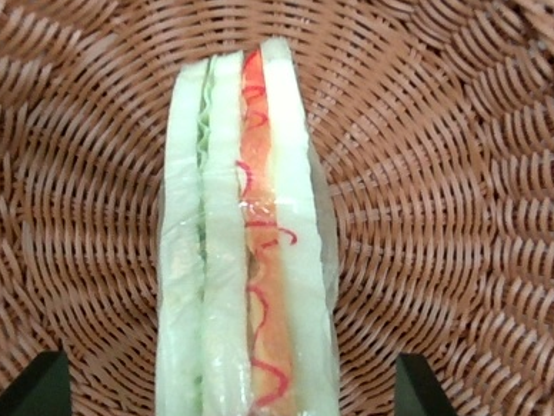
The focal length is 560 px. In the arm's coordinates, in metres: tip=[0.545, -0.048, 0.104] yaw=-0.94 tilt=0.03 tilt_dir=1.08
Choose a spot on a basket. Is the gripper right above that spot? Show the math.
Basket: at (489, 120)
Where the gripper would land: (237, 362)
Gap right in the image ~ 0.103 m
Gap up in the image ~ 0.068 m
Image right, in the arm's axes = (cos(yaw), sin(yaw)) = (cos(-0.94), sin(-0.94)) = (0.590, -0.808)
Image up, in the arm's axes = (-sin(yaw), cos(yaw)) = (0.808, 0.590)
Move = gap right * image right + gap up * image up = 0.103 * (0.590, -0.808) + 0.068 * (0.808, 0.590) = (0.116, -0.043) m
Goal = tip + move = (0.545, -0.048) + (0.116, -0.043) = (0.661, -0.091) m
Length of the move = sqrt(0.116**2 + (-0.043)**2) = 0.124 m
Lined up (within 0.02 m)? 0.124 >= 0.02, so no
